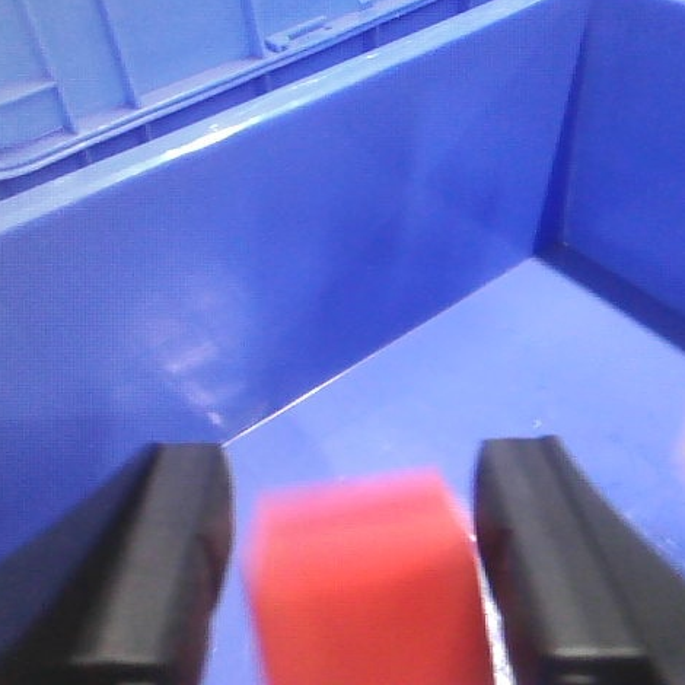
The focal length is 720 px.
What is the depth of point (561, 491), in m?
0.093
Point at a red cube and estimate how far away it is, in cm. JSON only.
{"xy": [360, 582], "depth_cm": 10.3}
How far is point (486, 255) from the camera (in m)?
0.450
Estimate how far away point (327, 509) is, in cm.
11.1
